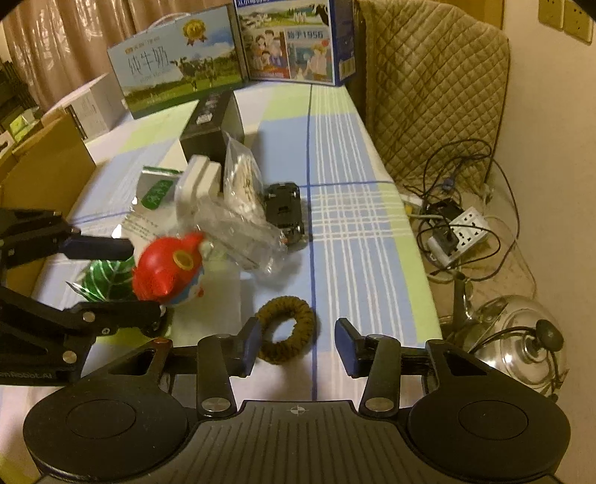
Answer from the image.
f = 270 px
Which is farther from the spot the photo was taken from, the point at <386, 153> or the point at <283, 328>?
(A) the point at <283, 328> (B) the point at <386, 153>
(B)
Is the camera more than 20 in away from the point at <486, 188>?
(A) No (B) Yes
(B)
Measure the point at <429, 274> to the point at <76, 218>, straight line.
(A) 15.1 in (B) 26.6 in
(B)
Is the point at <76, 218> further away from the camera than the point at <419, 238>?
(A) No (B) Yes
(A)
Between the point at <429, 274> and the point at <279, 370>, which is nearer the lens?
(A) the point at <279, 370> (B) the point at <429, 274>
(A)
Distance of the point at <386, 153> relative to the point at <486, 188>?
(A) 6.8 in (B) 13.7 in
(B)
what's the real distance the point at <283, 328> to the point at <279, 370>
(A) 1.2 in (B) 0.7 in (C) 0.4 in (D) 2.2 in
(A)
